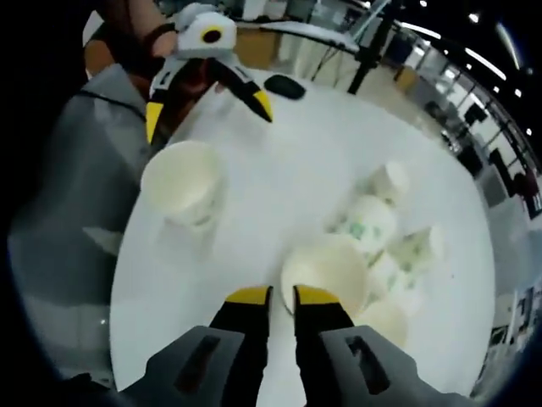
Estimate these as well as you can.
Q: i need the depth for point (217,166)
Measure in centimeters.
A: approximately 13.8 centimeters
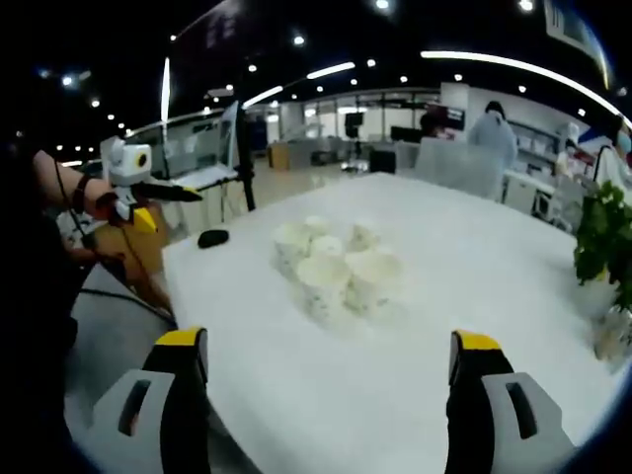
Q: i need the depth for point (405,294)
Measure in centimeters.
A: approximately 33.9 centimeters
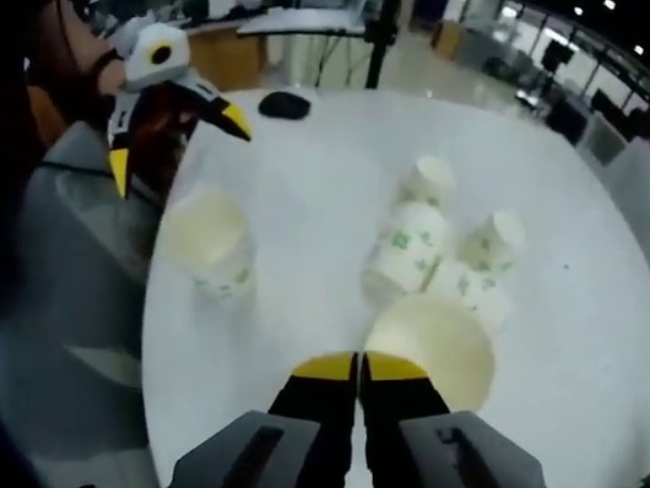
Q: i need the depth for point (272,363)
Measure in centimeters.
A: approximately 21.3 centimeters
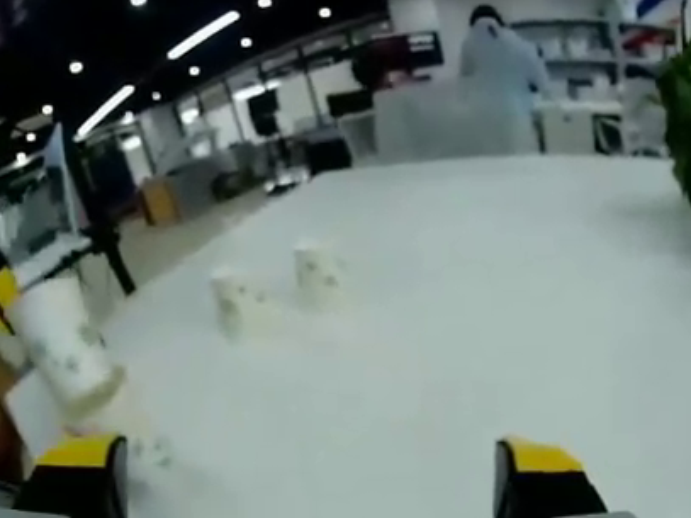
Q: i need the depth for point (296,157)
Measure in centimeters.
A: approximately 523.3 centimeters
